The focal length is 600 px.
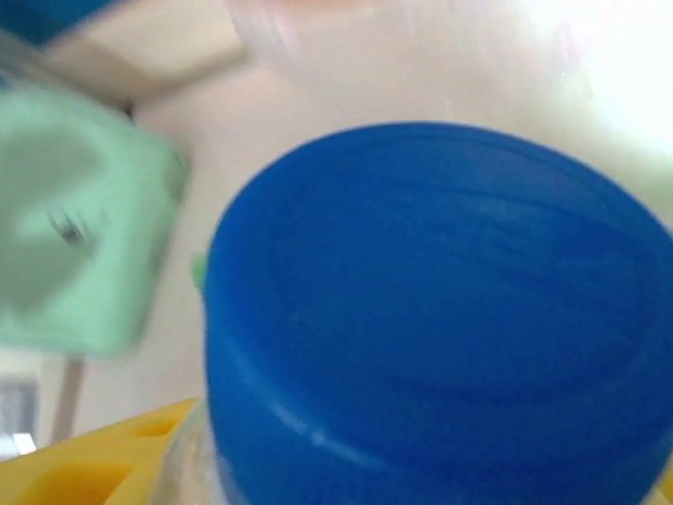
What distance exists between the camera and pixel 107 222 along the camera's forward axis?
670 mm

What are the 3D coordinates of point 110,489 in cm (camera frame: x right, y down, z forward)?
(-2.6, 2.7, 7.1)

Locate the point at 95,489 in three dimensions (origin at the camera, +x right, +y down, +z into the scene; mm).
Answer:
(-27, 27, 71)

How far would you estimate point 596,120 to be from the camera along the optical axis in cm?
26.6

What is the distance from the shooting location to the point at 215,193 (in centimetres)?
70.9

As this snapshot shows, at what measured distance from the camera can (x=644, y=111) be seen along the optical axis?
0.874ft

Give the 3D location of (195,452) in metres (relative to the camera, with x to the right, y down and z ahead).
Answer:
(-0.017, 0.025, 0.076)

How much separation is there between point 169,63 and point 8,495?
0.820m

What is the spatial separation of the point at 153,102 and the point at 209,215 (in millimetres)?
260

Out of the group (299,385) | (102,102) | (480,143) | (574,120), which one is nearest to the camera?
(299,385)

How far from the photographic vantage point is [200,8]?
69.6 cm

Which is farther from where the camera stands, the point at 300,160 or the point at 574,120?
the point at 574,120

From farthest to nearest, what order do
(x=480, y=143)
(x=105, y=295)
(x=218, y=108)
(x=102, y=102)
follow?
(x=102, y=102) > (x=218, y=108) > (x=105, y=295) > (x=480, y=143)

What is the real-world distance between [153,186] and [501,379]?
70.0 cm

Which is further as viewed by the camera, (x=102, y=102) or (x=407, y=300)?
(x=102, y=102)

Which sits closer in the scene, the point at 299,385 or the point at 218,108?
the point at 299,385

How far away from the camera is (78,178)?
0.638m

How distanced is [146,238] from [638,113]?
0.572 meters

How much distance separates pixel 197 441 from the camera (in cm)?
7.9

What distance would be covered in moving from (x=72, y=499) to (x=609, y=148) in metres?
0.290

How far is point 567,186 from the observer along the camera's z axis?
6.5 centimetres

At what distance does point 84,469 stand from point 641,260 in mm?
66

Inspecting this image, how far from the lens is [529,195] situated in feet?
0.208
